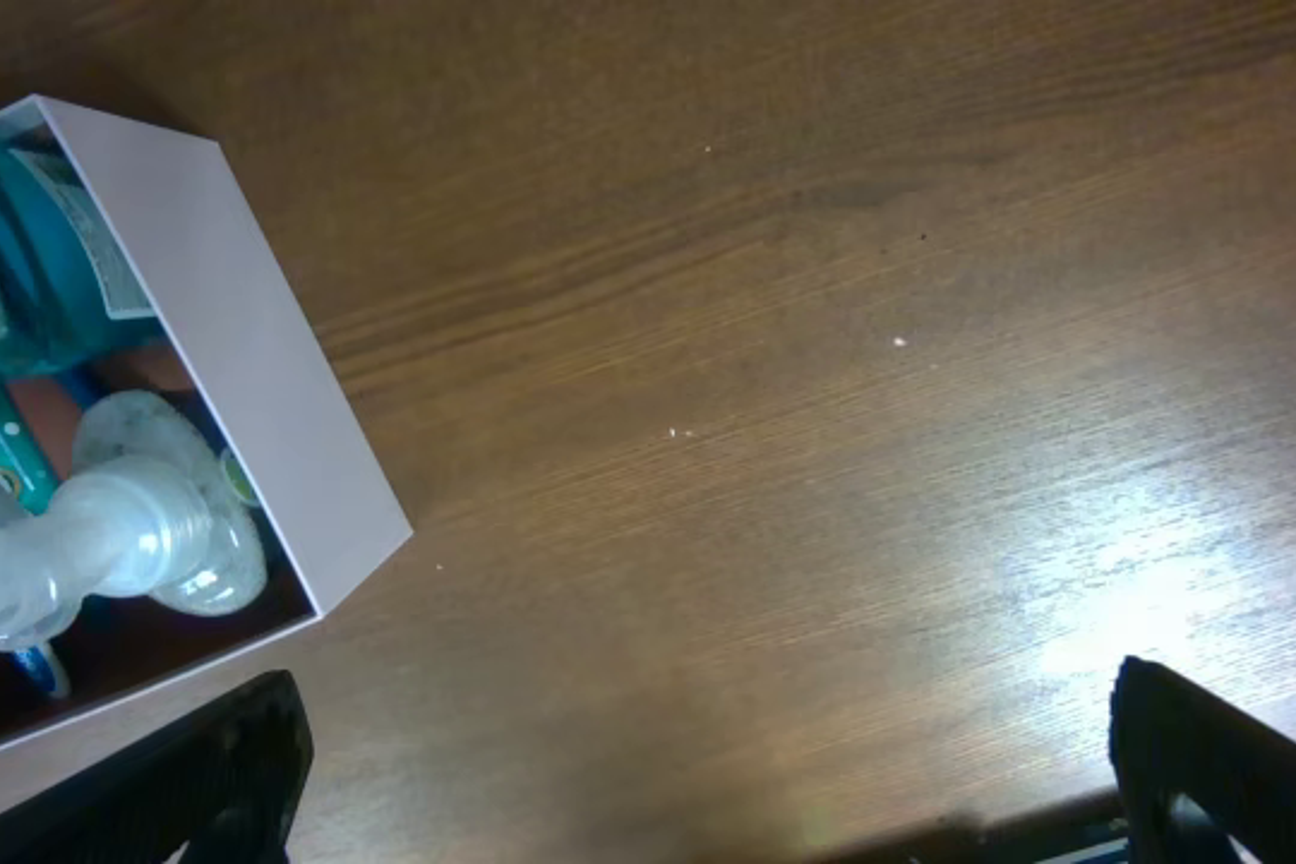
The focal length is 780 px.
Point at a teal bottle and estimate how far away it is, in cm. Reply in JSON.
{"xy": [32, 303], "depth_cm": 22.7}
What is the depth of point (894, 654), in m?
0.372
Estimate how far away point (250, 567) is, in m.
0.264
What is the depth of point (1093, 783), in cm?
38.4
